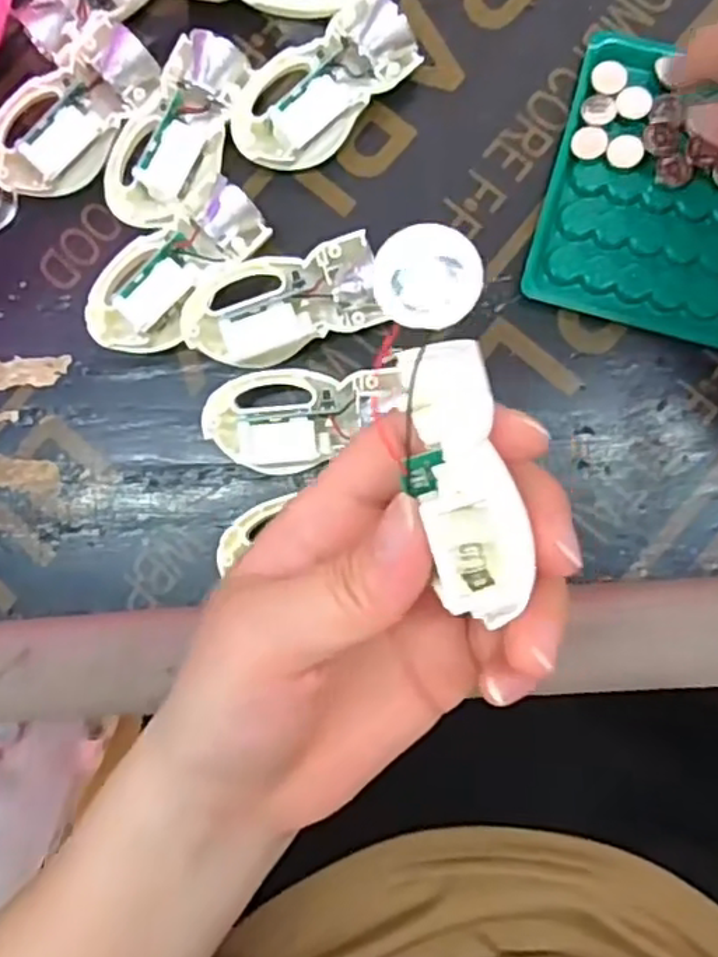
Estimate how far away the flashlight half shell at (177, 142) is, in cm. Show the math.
Endpoints: (236, 46), (124, 224)
Physical size ~ 7.1 cm
Size in the image = sqrt((236 - 124)**2 + (224 - 46)**2) = 210 px
Focal length ~ 790 px
Depth = focal length * physical size / size in the image = 790 * 7.1 / 210 = 26.7 cm
